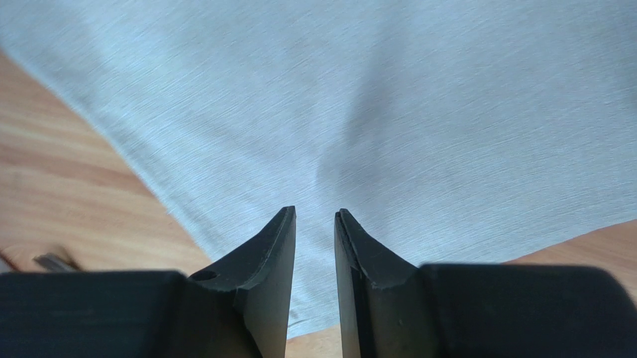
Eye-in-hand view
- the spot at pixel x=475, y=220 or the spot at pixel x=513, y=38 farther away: The spot at pixel x=475, y=220
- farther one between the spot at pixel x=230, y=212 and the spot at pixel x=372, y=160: The spot at pixel x=230, y=212
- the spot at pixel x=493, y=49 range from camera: 141 millimetres
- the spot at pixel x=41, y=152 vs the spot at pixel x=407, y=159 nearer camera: The spot at pixel x=407, y=159
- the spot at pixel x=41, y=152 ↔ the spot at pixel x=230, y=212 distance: 127 millimetres
